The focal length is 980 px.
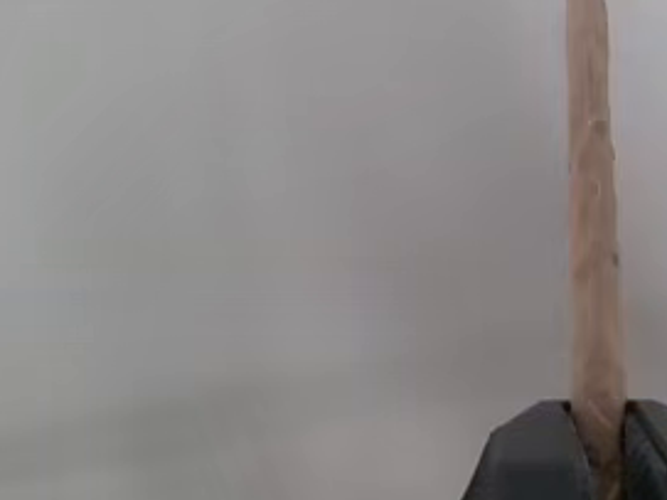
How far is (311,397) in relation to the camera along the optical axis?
0.467ft

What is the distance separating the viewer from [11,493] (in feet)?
0.46

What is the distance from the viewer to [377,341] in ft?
0.47

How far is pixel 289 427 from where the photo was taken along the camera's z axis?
14.0 centimetres

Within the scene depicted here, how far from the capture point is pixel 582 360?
129 mm

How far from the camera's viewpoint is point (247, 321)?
0.492 feet

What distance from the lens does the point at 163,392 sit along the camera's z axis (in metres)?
0.15

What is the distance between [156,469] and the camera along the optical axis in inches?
5.50
